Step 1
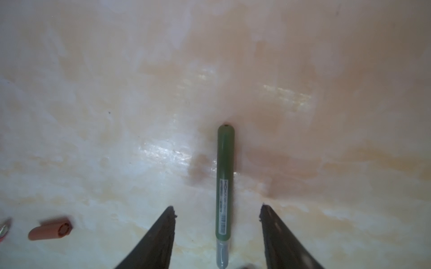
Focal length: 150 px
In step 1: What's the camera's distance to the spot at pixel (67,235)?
Depth: 15 centimetres.
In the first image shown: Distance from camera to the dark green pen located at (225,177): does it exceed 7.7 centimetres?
Yes.
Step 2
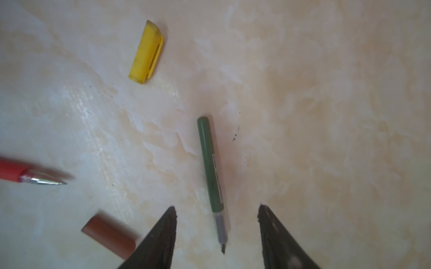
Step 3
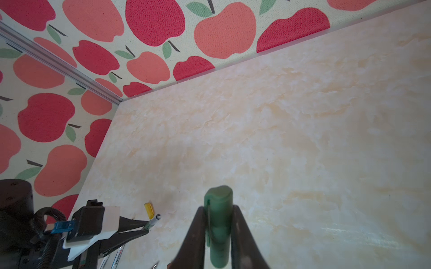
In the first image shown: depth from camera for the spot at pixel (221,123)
I'd say 9 centimetres.
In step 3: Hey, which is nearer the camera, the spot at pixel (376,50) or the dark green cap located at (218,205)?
It looks like the dark green cap located at (218,205) is nearer.
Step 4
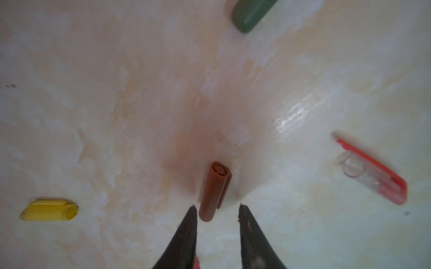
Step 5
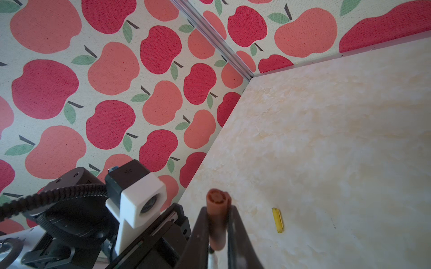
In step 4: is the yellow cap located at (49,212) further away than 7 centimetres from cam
Yes.
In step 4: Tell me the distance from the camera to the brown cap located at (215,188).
Close to 9 centimetres.
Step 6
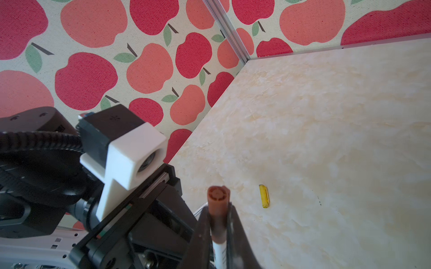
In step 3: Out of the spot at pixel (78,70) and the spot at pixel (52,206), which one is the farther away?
Farther: the spot at pixel (78,70)
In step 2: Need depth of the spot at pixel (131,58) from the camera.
12 centimetres or so.
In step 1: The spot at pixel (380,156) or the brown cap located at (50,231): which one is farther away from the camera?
Farther: the brown cap located at (50,231)
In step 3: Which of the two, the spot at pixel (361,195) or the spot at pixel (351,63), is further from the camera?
My answer is the spot at pixel (351,63).
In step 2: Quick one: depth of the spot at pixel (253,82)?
Its depth is about 14 centimetres.
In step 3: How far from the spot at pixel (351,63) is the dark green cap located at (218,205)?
Somewhere around 38 centimetres.
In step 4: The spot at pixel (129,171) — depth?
Somewhere near 10 centimetres.
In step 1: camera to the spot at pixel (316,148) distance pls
Roughly 9 centimetres from the viewpoint.
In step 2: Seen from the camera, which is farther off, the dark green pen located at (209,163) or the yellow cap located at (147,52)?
Farther: the dark green pen
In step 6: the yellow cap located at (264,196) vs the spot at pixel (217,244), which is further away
The yellow cap located at (264,196) is further.
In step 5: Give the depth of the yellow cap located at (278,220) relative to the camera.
About 30 centimetres from the camera.
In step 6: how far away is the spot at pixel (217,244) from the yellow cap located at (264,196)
roughly 24 centimetres
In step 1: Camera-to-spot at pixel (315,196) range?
Maybe 10 centimetres.
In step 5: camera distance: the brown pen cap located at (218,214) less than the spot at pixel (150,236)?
Yes.
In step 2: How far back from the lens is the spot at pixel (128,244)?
Close to 13 centimetres.
